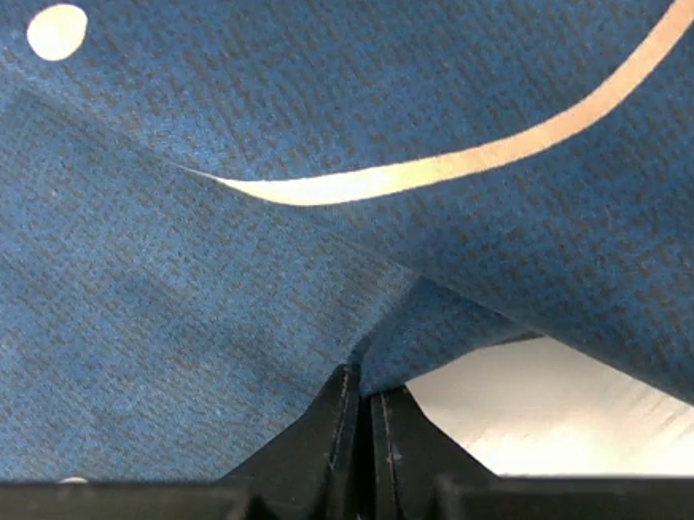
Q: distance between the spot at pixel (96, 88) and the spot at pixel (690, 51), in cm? 10.7 cm
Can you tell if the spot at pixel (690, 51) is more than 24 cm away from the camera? No
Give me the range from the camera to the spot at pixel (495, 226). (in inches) 4.1 in
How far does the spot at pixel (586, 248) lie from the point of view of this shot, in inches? 4.0 in
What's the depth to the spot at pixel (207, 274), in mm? 137 mm
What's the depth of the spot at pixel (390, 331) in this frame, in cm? 12.0 cm
